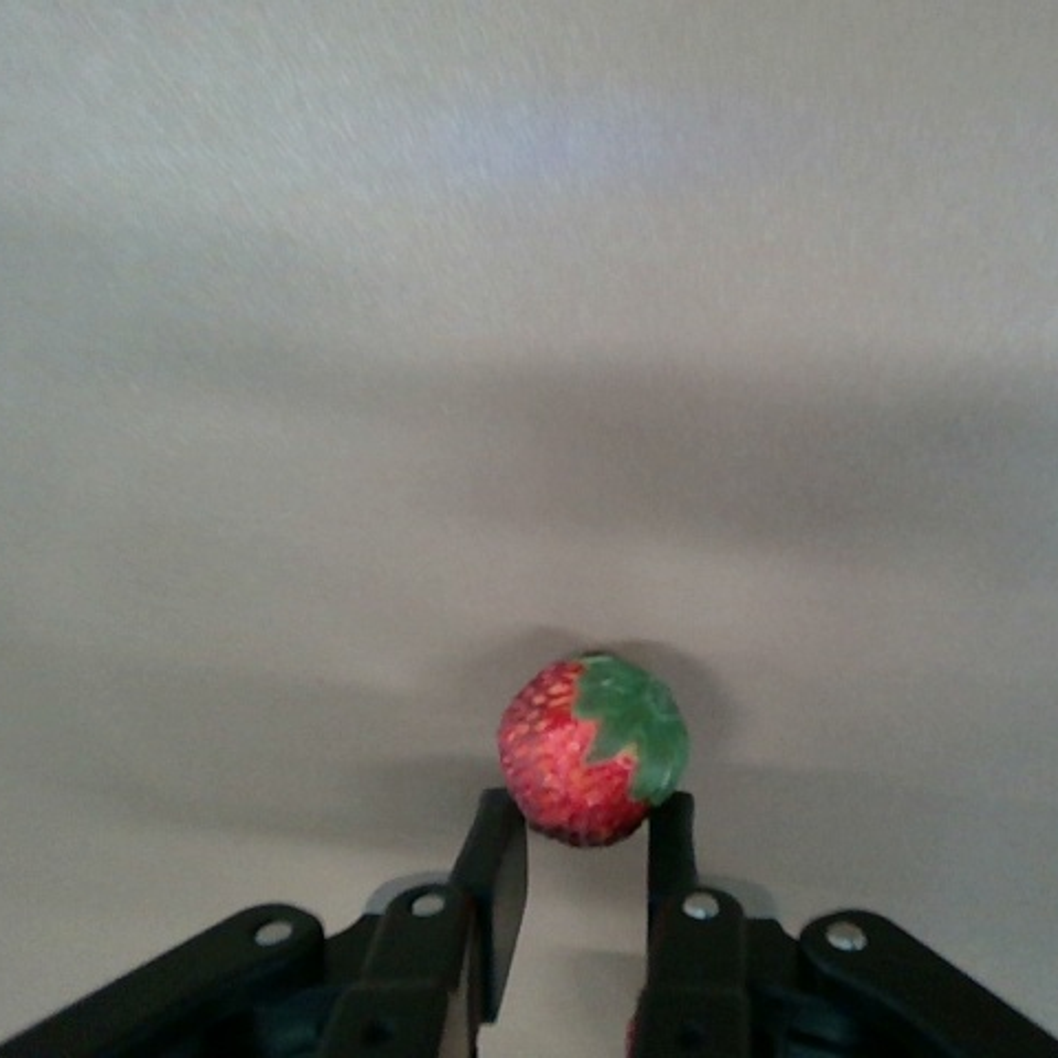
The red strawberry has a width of 3.3 centimetres.
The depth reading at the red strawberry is 14.4 centimetres.
